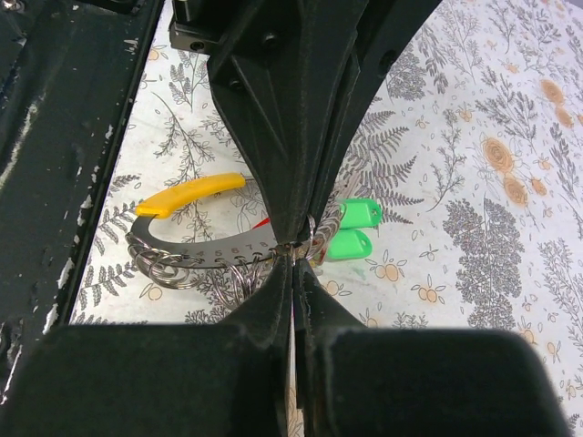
How far is the green key tags @ [360, 214] from where the picture was taken? A rough figure will do.
Answer:
The green key tags @ [360, 214] sit about 0.23 m away.
Give the range difference of pixel [138, 27] relative to pixel [357, 67]. A rough figure will do.
Answer:
It's 0.14 m farther away.
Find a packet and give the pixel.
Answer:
I don't see the packet anywhere in the frame.
What depth does the camera see pixel [81, 168] at? A rough figure will do.
Answer:
Approximately 0.21 m.
